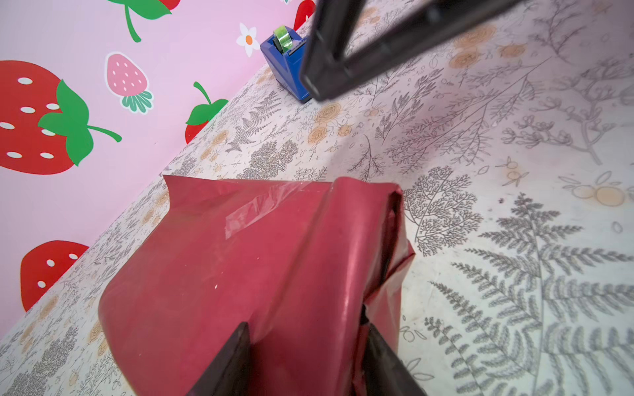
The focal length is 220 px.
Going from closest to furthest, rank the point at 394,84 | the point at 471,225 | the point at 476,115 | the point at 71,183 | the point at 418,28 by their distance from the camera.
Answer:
the point at 418,28 → the point at 471,225 → the point at 476,115 → the point at 394,84 → the point at 71,183

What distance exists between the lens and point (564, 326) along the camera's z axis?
0.110 meters

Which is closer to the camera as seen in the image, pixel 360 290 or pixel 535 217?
pixel 360 290

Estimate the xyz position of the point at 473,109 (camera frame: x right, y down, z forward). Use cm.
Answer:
(15.2, -8.5, 20.3)

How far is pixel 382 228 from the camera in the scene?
0.310ft

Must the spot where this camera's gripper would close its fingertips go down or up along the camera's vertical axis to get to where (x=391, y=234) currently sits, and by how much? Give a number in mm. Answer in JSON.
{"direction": "up", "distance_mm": 39}

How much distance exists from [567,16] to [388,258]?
0.300 m

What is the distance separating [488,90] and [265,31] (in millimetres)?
570

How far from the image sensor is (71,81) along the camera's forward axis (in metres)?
0.396

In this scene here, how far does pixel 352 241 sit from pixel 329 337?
1.31 inches

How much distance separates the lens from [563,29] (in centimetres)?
20.4

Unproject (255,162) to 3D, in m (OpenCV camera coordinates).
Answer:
(-0.078, -0.062, 0.329)

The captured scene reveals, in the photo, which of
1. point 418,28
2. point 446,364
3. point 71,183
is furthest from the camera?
point 71,183

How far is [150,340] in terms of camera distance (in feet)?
0.409

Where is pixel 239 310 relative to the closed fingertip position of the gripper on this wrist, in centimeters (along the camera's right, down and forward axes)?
(-3.2, -0.5, 1.3)

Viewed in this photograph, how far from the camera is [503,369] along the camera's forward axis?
112 mm

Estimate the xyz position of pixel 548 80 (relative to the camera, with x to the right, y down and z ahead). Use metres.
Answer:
(0.200, -0.099, 0.185)

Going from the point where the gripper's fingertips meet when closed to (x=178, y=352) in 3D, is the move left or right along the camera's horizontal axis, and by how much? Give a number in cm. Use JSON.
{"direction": "left", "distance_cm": 6.4}

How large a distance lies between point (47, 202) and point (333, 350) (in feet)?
2.011

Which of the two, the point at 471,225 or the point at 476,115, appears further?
the point at 476,115

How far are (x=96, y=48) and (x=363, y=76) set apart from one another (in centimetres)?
56.3

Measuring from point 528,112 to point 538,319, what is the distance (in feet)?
0.499

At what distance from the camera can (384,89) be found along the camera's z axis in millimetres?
279

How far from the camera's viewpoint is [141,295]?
150mm

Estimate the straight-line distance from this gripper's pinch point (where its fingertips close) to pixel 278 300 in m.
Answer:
0.018

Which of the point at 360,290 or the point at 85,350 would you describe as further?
the point at 85,350

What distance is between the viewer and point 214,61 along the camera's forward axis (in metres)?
0.526
